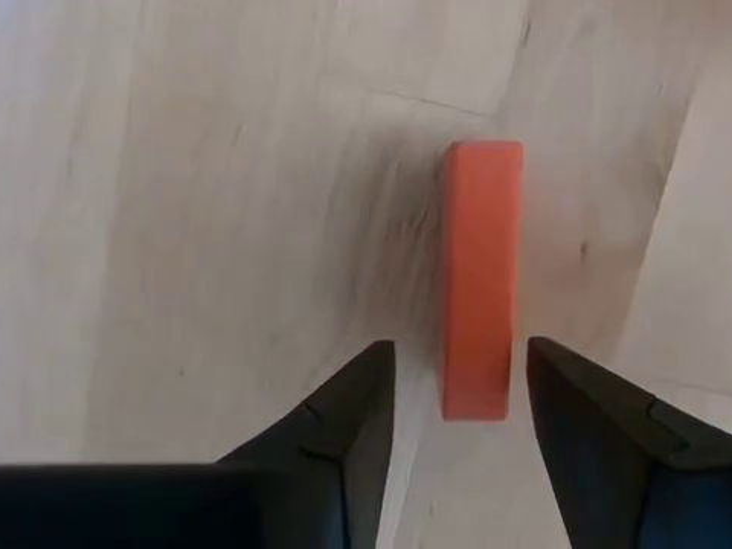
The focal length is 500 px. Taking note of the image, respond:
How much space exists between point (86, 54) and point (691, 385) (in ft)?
0.587

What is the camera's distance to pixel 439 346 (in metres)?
0.132

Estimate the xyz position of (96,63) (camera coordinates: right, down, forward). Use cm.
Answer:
(-6.6, -5.2, 12.8)

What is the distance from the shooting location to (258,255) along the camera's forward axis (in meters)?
0.132

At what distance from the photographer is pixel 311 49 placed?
0.404 feet

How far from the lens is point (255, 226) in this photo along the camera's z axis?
131 millimetres

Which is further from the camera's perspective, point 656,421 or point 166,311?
point 166,311

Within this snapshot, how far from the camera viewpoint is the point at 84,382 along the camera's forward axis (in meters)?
0.140

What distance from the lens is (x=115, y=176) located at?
13.2 centimetres

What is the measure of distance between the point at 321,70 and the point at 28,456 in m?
0.132

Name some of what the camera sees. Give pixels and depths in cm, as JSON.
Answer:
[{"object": "red bar-shaped block", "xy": [482, 261], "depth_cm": 10.3}]

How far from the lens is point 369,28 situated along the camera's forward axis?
0.398 ft

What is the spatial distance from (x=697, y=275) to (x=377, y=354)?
0.090m

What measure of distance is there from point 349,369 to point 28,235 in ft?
0.328

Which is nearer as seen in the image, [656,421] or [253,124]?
[656,421]

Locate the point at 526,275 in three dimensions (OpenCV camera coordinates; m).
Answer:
(0.042, 0.000, 0.127)

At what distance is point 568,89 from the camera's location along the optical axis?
4.70 inches
